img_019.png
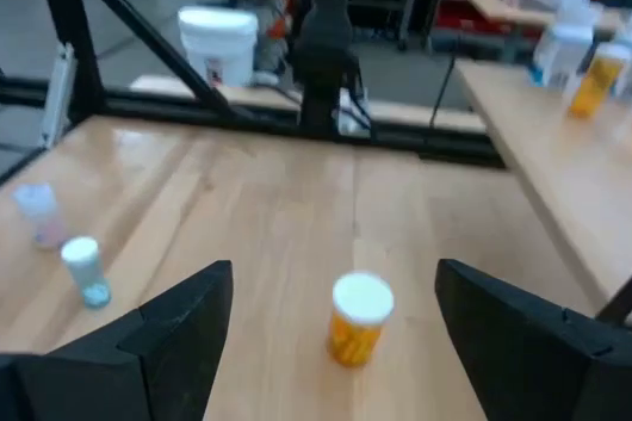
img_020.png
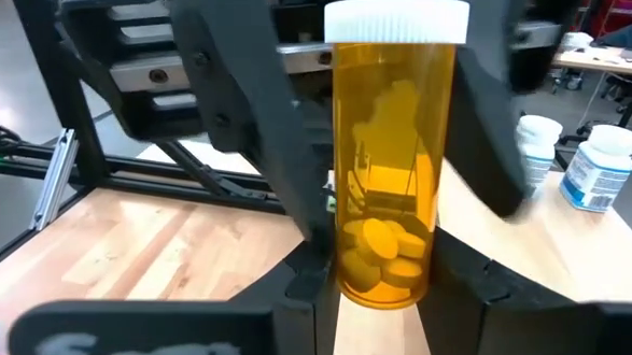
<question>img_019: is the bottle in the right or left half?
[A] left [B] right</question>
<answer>[B]</answer>
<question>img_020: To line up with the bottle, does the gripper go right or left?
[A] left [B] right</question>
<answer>[B]</answer>
